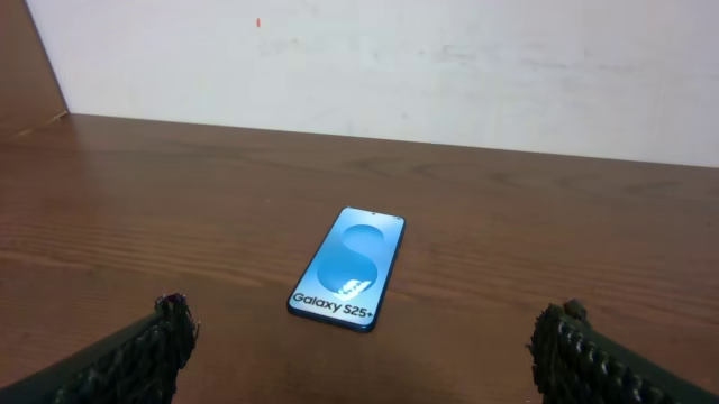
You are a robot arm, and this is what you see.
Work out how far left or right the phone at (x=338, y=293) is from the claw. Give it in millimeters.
Should be 20 millimeters to the left.
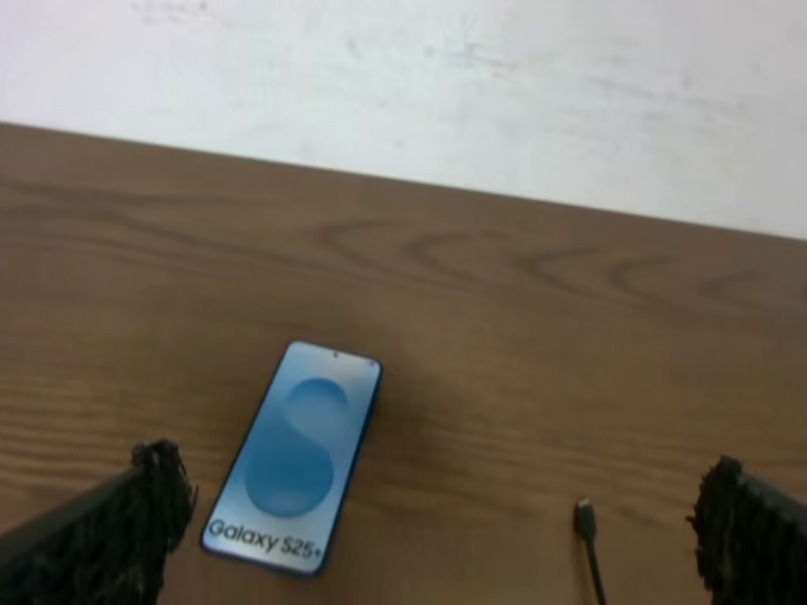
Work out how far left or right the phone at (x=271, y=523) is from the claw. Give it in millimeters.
Should be 102 millimeters to the left.
